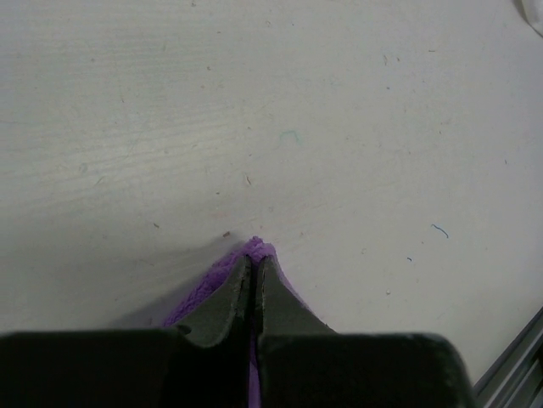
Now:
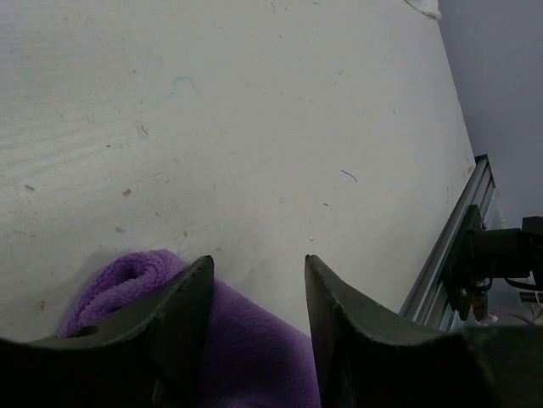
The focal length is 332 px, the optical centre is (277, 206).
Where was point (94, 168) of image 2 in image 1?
[204, 212]
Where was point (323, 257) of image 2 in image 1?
[396, 312]
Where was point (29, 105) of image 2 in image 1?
[165, 159]
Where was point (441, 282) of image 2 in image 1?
[537, 360]
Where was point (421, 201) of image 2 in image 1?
[524, 264]
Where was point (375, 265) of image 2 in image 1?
[455, 328]
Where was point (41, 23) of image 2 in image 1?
[185, 92]
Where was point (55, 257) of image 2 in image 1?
[165, 284]
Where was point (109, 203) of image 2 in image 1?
[211, 242]
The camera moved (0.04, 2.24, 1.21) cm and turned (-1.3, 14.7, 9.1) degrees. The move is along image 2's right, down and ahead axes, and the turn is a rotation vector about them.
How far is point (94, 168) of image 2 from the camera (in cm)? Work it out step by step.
Match in image 1: (204, 212)
Lens distortion: small
Corrected for the turn = (204, 212) rotated by (1.3, -14.7, -9.1) degrees = (109, 224)
Parallax in y = 224 − 168 = 56 px
Pixels from centre = 224 − 206 = 18 px
Depth = (focal length × move down − pixels from centre × move ahead) ÷ parallax = (332 × 2.24 − 18 × 1.21) ÷ 56 = (743.68 − 21.78) ÷ 56 = 721.9 ÷ 56 = 12.9 cm
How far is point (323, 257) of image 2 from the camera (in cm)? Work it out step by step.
Match in image 1: (396, 312)
Lens distortion: small
Corrected for the turn = (396, 312) rotated by (1.3, -14.7, -9.1) degrees = (319, 285)
Parallax in y = 285 − 257 = 28 px
Pixels from centre = 285 − 206 = 79 px
Depth = (focal length × move down − pixels from centre × move ahead) ÷ parallax = (332 × 2.24 − 79 × 1.21) ÷ 28 = (743.68 − 95.59) ÷ 28 = 648.09 ÷ 28 = 23.1 cm
